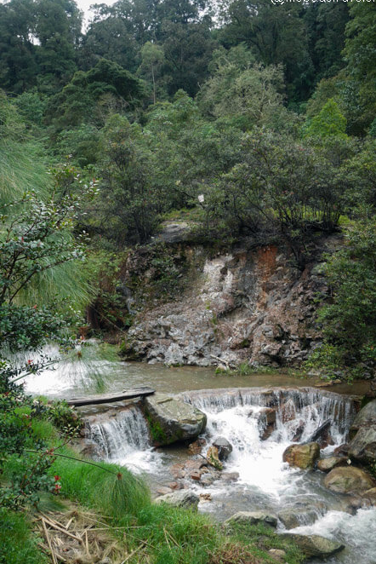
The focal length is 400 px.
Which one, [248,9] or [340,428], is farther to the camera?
[248,9]

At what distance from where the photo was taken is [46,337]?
2.89 m

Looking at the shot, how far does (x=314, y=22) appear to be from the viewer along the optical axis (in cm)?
3730

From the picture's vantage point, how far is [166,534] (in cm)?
423

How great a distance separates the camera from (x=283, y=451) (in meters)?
8.86

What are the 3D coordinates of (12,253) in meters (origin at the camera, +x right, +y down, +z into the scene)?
(-1.23, -0.20, 2.83)

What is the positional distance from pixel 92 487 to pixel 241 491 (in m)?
3.72

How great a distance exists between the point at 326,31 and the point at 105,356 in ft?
128

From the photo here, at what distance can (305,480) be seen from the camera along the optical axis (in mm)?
7666

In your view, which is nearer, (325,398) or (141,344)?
(325,398)

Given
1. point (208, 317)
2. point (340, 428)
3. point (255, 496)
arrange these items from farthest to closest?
point (208, 317) → point (340, 428) → point (255, 496)

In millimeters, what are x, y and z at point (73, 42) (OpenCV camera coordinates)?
(-12383, -25902, 44062)

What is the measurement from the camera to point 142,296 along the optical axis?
1681 cm

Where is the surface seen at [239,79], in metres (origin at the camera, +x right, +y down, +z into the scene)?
(3.28, -12.89, 26.03)

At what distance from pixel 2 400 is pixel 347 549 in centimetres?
561

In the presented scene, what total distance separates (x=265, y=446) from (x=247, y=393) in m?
1.40

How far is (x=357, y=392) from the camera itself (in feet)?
34.0

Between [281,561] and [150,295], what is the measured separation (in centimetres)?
1234

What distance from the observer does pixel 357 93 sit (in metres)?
19.2

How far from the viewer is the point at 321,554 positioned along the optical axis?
5.51 metres

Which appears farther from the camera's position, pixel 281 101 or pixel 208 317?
pixel 281 101

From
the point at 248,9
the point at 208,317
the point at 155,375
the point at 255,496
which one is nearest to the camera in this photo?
the point at 255,496

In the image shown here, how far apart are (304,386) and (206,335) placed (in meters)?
4.60
